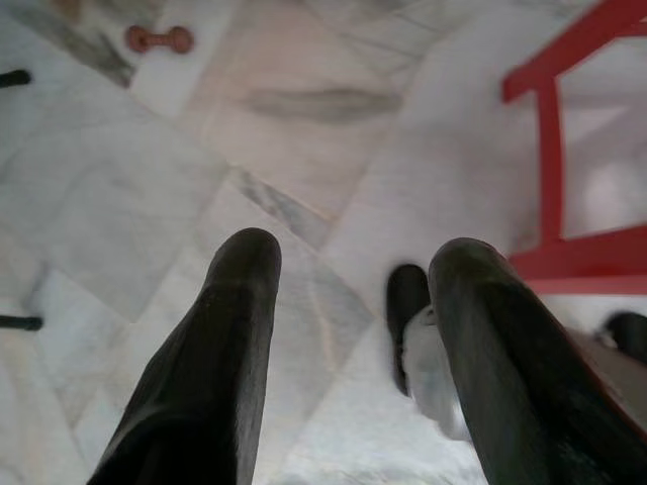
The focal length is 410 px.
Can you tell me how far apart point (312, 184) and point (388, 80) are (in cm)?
20.4

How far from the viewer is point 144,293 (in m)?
0.696

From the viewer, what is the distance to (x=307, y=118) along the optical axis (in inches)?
25.96

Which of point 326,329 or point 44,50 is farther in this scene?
point 44,50

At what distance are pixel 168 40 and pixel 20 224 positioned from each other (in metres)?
0.454

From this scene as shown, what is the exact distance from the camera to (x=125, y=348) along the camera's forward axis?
69.8cm

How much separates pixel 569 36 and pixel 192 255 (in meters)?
0.604

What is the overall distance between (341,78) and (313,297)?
35.4 centimetres

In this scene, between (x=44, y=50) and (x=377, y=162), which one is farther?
(x=44, y=50)

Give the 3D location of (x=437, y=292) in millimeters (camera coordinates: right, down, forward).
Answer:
(28, 13, 104)

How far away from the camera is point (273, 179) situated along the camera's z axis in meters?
0.665

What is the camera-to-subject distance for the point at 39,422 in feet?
2.364

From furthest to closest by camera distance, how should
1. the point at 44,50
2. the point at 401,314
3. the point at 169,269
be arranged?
1. the point at 44,50
2. the point at 169,269
3. the point at 401,314

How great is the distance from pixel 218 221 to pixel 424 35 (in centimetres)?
44.3

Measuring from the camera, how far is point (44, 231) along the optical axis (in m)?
0.762

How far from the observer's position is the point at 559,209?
486mm

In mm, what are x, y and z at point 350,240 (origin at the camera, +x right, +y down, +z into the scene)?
(39, -3, 647)

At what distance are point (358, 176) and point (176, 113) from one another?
33.1 centimetres

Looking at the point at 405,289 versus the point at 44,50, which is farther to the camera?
the point at 44,50

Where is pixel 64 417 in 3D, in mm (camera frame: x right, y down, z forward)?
(-458, 307, 714)

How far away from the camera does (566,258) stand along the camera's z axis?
45.9cm

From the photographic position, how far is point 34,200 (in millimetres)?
792

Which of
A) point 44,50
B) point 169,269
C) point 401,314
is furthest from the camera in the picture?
point 44,50
